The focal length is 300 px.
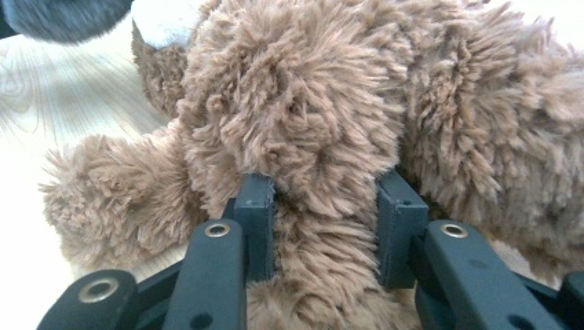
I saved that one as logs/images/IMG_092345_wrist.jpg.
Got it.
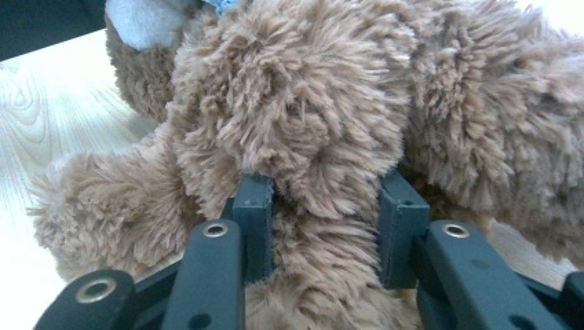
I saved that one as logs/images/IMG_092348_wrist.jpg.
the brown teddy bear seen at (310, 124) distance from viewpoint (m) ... 0.078
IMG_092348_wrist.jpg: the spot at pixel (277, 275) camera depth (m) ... 0.079
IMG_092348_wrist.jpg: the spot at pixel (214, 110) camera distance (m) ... 0.089
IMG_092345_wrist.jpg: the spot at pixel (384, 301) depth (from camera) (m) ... 0.077
